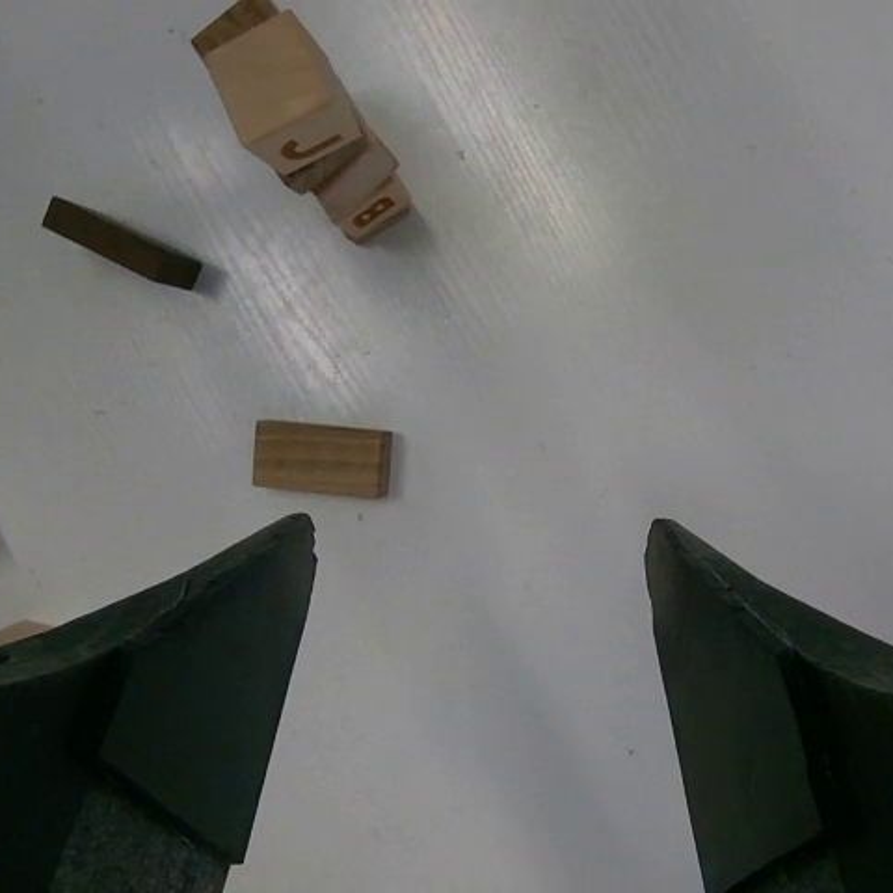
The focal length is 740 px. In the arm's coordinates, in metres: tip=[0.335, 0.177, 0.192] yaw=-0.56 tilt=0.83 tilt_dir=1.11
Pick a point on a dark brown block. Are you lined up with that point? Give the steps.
Dark brown block: pixel (86, 227)
Where the gripper would land, going straight down: (539, 461)
Error right in the picture ~ -0.194 m
Error up in the picture ~ 0.103 m
Picture right, in the arm's axes = (cos(yaw), sin(yaw)) = (cos(-0.56), sin(-0.56)) = (0.847, -0.531)
Picture up, in the arm's axes = (-sin(yaw), cos(yaw)) = (0.531, 0.847)
Move = error right * picture right + error up * picture up = -0.194 * (0.847, -0.531) + 0.103 * (0.531, 0.847) = (-0.110, 0.190) m
New position = tip + move = (0.335, 0.177) + (-0.110, 0.190) = (0.225, 0.367) m
Length of the move = sqrt((-0.110)**2 + 0.190**2) = 0.220 m
Lined up (within 0.02 m)? 0.220 >= 0.02, so no
